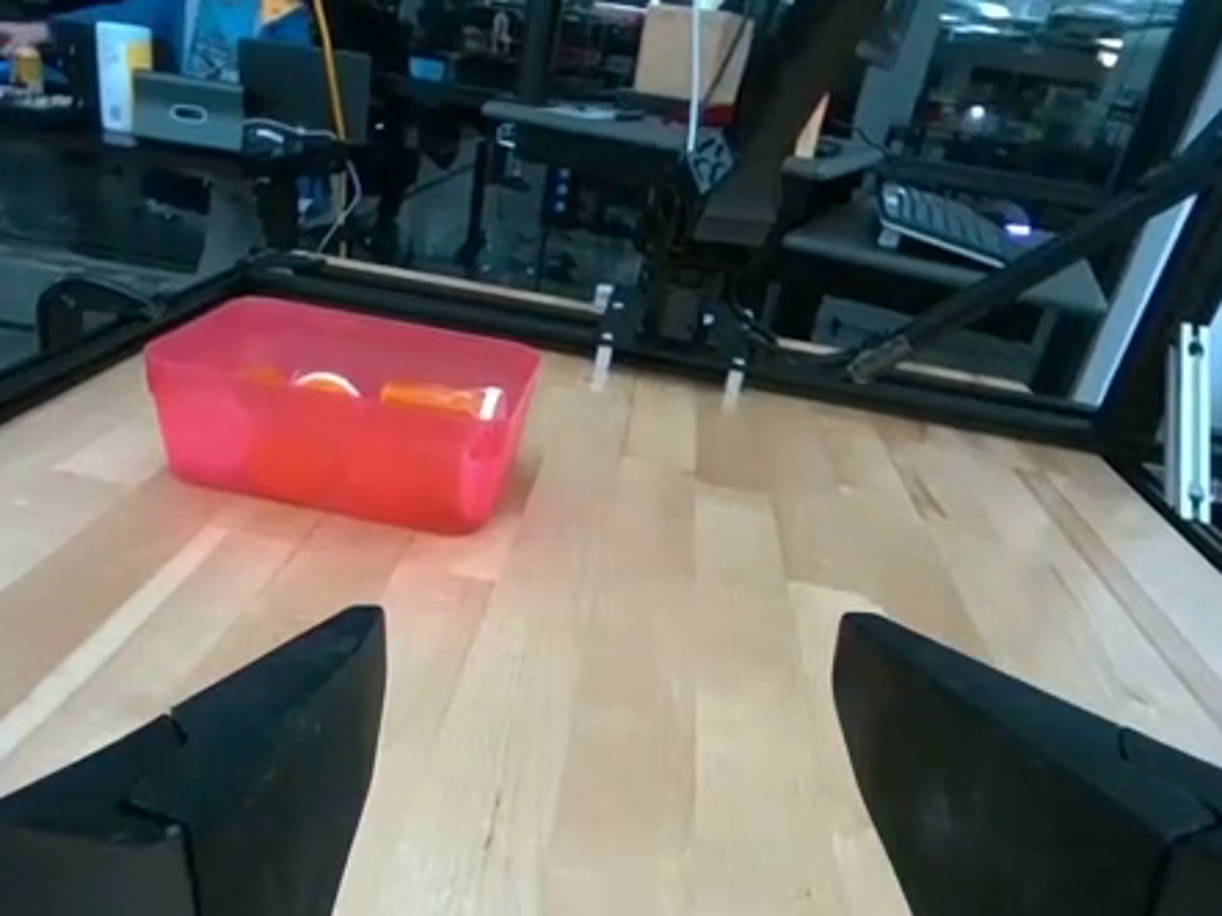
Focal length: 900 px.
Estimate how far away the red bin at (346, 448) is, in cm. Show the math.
Physical size ≈ 18.0 cm
Edge pixels: (148, 377), (520, 446)
Apparent size = √((520 - 148)² + (446 - 377)²) = 378 px
Distance from the camera = focal length · physical size / apparent size = 900 · 18.0 / 378 = 42.9 cm
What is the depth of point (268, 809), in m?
0.073
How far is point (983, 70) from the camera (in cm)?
310.1
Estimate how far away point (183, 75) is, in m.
1.896
